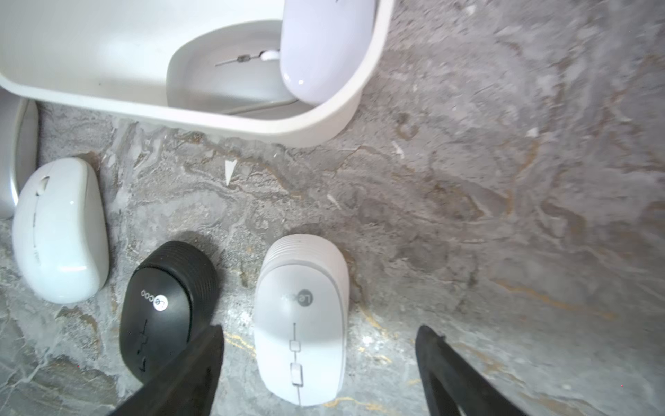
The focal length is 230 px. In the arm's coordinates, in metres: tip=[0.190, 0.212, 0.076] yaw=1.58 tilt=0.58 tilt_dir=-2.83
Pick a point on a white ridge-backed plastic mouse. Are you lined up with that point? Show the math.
White ridge-backed plastic mouse: pixel (302, 288)
Spot straight below the gripper: (334, 304)
Gap right in the picture ~ -0.018 m
Gap up in the picture ~ 0.009 m
Picture right, in the arm's axes = (cos(yaw), sin(yaw)) = (cos(1.58), sin(1.58)) = (-0.009, 1.000)
Picture up, in the arm's axes = (-sin(yaw), cos(yaw)) = (-1.000, -0.009)
Move = gap right * picture right + gap up * picture up = -0.018 * (-0.009, 1.000) + 0.009 * (-1.000, -0.009) = (-0.009, -0.018) m
Target = tip + move = (0.190, 0.212) + (-0.009, -0.018) = (0.181, 0.194) m
Length of the move = sqrt((-0.009)**2 + (-0.018)**2) = 0.02012 m
Lined up (within 0.02 m)? 0.02012 >= 0.02, so no
